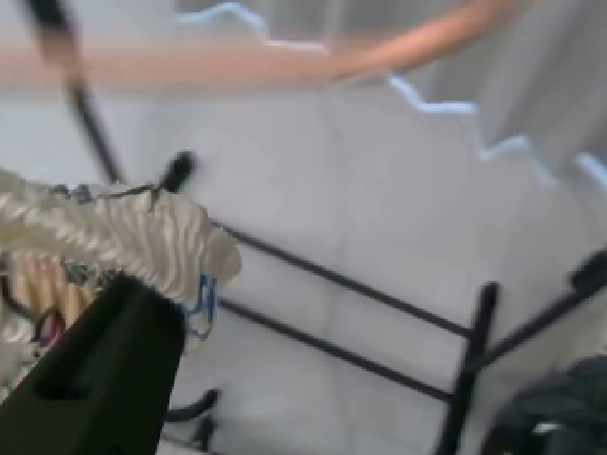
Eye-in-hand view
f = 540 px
Question: Compare the point at [591, 384] with the point at [424, 278]: which one is closer to the camera? Tell me briefly.
Answer: The point at [591, 384] sits closer.

Question: For this photo, is the point at [334, 37] or the point at [227, 344] closer to the camera? Tell me briefly.
Answer: The point at [227, 344] is nearer the lens.

Question: Does the camera see the point at [392, 336] at a greater distance than the point at [222, 9]? (Y/N)
Answer: N

Question: Report the point-to-point distance between the point at [591, 384] and the point at [424, 278]. Tell me briefly.
Answer: Around 567 millimeters.

Question: Camera distance of the point at [525, 83]? Tell me briefly.
Answer: Roughly 1090 millimeters from the viewpoint.

